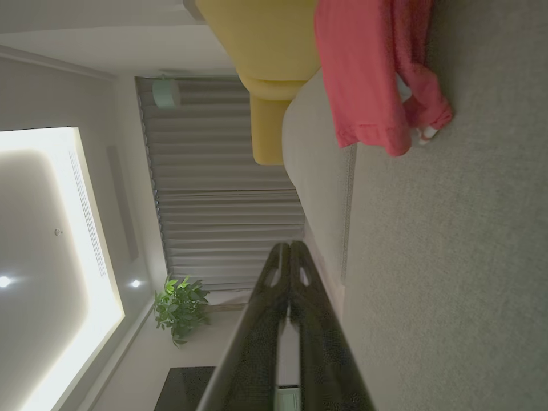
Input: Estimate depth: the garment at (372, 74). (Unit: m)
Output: around 0.191 m
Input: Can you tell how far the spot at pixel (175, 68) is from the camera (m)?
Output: around 2.967 m
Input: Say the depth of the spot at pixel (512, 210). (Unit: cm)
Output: around 12.6 cm
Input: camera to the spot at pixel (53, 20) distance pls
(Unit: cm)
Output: around 162.2 cm
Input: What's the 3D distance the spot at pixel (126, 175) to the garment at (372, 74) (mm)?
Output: around 4101 mm
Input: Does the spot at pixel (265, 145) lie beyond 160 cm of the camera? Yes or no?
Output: yes
